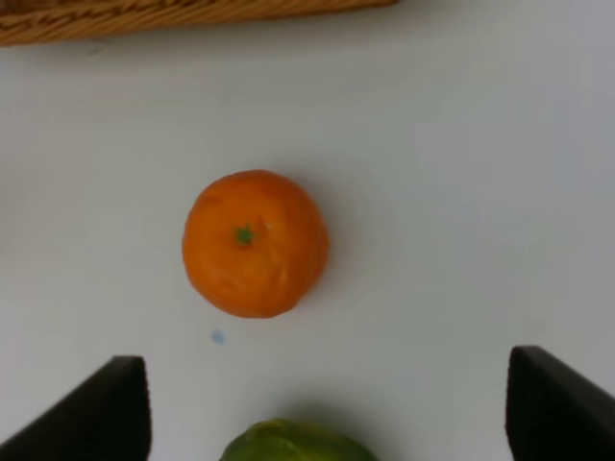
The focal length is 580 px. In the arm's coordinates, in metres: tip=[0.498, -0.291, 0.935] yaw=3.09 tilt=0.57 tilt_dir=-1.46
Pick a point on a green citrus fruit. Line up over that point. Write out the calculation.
Green citrus fruit: pixel (294, 441)
Where the gripper would land: (355, 350)
Gap right in the image ≈ -0.028 m
Gap up in the image ≈ -0.040 m
Image right, in the arm's axes = (cos(yaw), sin(yaw)) = (cos(3.09), sin(3.09)) = (-0.999, 0.052)
Image up, in the arm's axes = (-sin(yaw), cos(yaw)) = (-0.052, -0.999)
Move = gap right * image right + gap up * image up = -0.028 * (-0.999, 0.052) + (-0.040) * (-0.052, -0.999) = (0.030, 0.039) m
Target = tip + move = (0.498, -0.291) + (0.030, 0.039) = (0.528, -0.252) m
Distance to move = sqrt(0.030^2 + 0.039^2) = 0.049 m
Lined up to begin with (within 0.02 m)? 0.049 >= 0.02, so no
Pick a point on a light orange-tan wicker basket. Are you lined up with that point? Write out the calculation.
Light orange-tan wicker basket: pixel (144, 17)
Where the gripper would land: (355, 350)
Gap right in the image ≈ -0.112 m
Gap up in the image ≈ 0.186 m
Image right, in the arm's axes = (cos(yaw), sin(yaw)) = (cos(3.09), sin(3.09)) = (-0.999, 0.052)
Image up, in the arm's axes = (-sin(yaw), cos(yaw)) = (-0.052, -0.999)
Move = gap right * image right + gap up * image up = -0.112 * (-0.999, 0.052) + 0.186 * (-0.052, -0.999) = (0.102, -0.192) m
Target = tip + move = (0.498, -0.291) + (0.102, -0.192) = (0.600, -0.483) m
Distance to move = sqrt(0.102^2 + (-0.192)^2) = 0.217 m
Lined up (within 0.02 m)? 0.217 >= 0.02, so no
